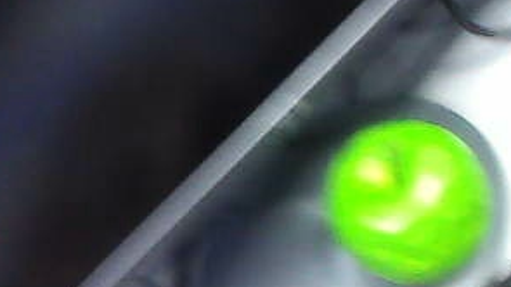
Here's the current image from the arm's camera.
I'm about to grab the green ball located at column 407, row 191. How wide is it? 8.5 centimetres.
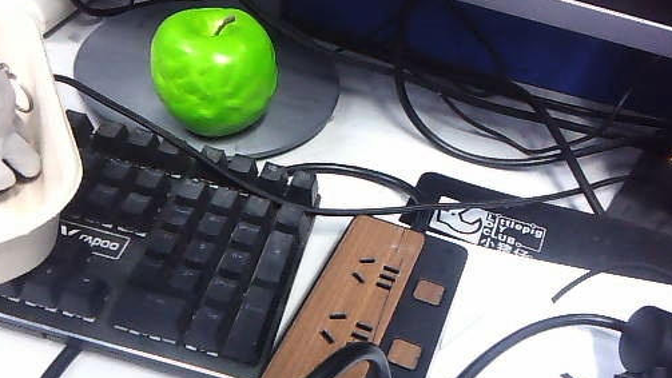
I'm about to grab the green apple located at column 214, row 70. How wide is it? 7.7 centimetres.
